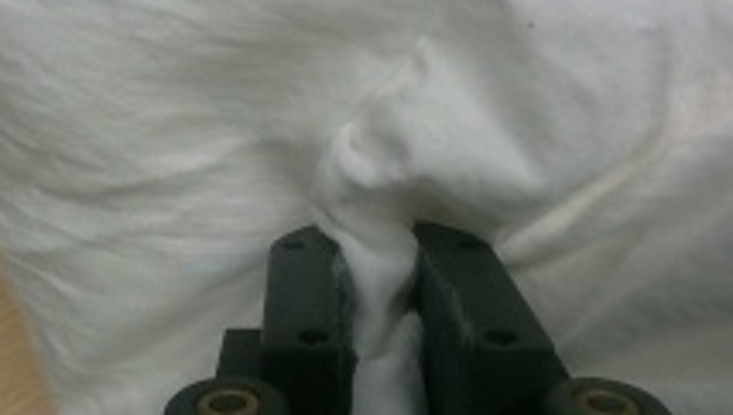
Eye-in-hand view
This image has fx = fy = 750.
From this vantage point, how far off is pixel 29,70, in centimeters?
13

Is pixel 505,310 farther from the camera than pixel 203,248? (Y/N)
N.

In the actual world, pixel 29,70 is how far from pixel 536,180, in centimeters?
9

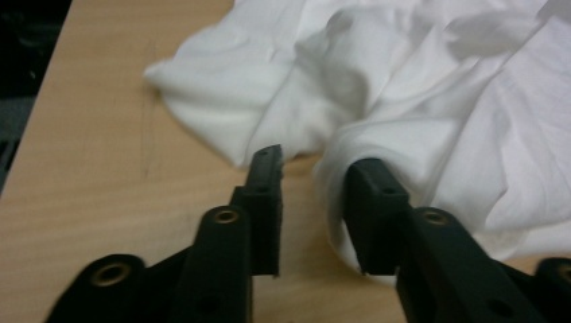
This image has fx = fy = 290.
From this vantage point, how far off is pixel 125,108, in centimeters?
23

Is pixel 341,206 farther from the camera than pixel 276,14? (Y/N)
N.

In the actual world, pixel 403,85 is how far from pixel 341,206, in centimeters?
12

